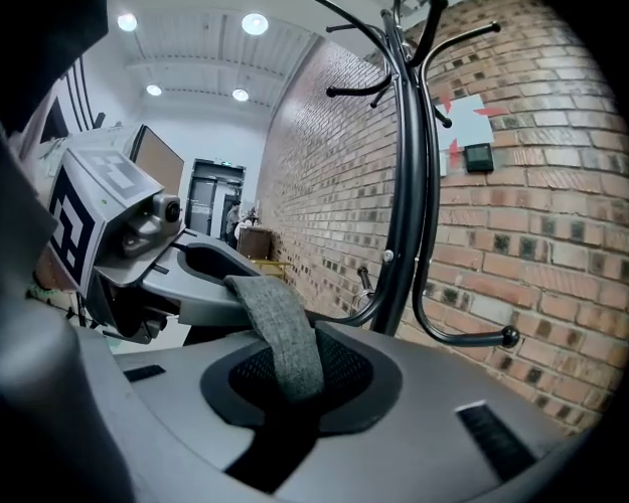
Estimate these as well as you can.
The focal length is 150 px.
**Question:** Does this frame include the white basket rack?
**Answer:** Nope.

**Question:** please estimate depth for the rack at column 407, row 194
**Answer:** Its depth is about 135 millimetres.

